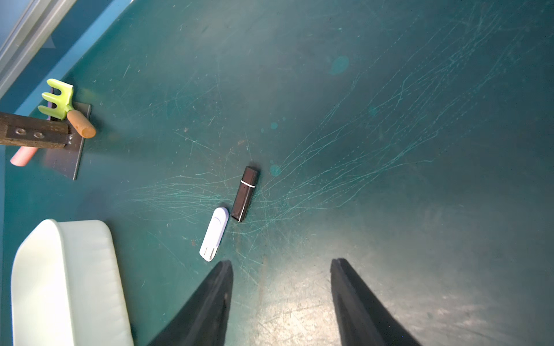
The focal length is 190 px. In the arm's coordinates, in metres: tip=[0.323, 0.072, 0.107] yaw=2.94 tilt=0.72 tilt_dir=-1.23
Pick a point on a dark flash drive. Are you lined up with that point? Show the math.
Dark flash drive: at (249, 180)
Going straight down, the gripper lands at: (320, 236)
Gap right in the picture ~ -0.075 m
Gap up in the picture ~ 0.050 m
Picture right, in the arm's axes = (cos(yaw), sin(yaw)) = (cos(2.94), sin(2.94)) = (-0.980, 0.200)
Picture up, in the arm's axes = (-sin(yaw), cos(yaw)) = (-0.200, -0.980)
Move = gap right * picture right + gap up * picture up = -0.075 * (-0.980, 0.200) + 0.050 * (-0.200, -0.980) = (0.064, -0.064) m
Target = tip + move = (0.323, 0.072) + (0.064, -0.064) = (0.387, 0.008) m
Distance to move = sqrt(0.064**2 + (-0.064)**2) = 0.091 m
Lined up (within 0.02 m)? 0.091 >= 0.02, so no
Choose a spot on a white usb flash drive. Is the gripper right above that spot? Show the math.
White usb flash drive: at (218, 222)
Going straight down, the gripper lands at: (320, 236)
Gap right in the picture ~ -0.117 m
Gap up in the picture ~ 0.006 m
Picture right, in the arm's axes = (cos(yaw), sin(yaw)) = (cos(2.94), sin(2.94)) = (-0.980, 0.200)
Picture up, in the arm's axes = (-sin(yaw), cos(yaw)) = (-0.200, -0.980)
Move = gap right * picture right + gap up * picture up = -0.117 * (-0.980, 0.200) + 0.006 * (-0.200, -0.980) = (0.113, -0.029) m
Target = tip + move = (0.323, 0.072) + (0.113, -0.029) = (0.436, 0.043) m
Distance to move = sqrt(0.113**2 + (-0.029)**2) = 0.117 m
Lined up (within 0.02 m)? 0.117 >= 0.02, so no
